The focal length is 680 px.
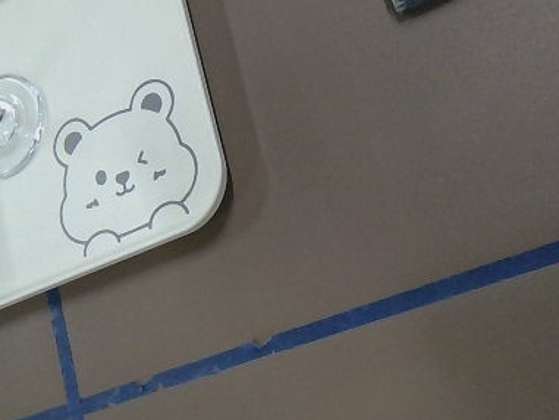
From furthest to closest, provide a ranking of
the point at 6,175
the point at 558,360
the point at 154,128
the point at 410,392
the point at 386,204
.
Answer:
the point at 6,175 > the point at 154,128 > the point at 386,204 > the point at 410,392 > the point at 558,360

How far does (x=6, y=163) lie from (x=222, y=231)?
172mm

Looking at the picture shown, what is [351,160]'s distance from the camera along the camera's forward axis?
36.4 centimetres

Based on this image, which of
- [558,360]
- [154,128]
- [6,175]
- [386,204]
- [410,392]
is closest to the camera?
[558,360]

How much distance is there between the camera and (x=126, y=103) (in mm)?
435

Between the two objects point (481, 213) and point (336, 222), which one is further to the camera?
point (336, 222)

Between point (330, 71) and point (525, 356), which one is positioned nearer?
point (525, 356)

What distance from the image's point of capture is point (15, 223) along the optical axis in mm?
459

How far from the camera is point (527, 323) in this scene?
31.0 centimetres

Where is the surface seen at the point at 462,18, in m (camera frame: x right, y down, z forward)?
(0.094, -0.098, 0.351)

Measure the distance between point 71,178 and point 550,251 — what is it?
29.4cm

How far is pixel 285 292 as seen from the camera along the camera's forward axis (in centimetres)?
36.8

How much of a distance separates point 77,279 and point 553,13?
31.2 centimetres

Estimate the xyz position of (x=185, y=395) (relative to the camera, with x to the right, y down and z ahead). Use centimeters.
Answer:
(-5.3, 10.5, 38.3)

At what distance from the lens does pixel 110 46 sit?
44.9cm

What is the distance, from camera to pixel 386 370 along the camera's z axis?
0.336 meters

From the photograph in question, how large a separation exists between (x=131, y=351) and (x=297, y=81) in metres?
0.185

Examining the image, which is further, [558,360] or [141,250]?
[141,250]

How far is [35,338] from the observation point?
438 mm

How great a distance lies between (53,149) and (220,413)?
0.207m

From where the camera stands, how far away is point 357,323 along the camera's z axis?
34.7 centimetres

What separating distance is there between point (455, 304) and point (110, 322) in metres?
0.209

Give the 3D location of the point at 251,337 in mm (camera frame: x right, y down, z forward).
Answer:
(-15, 70, 372)
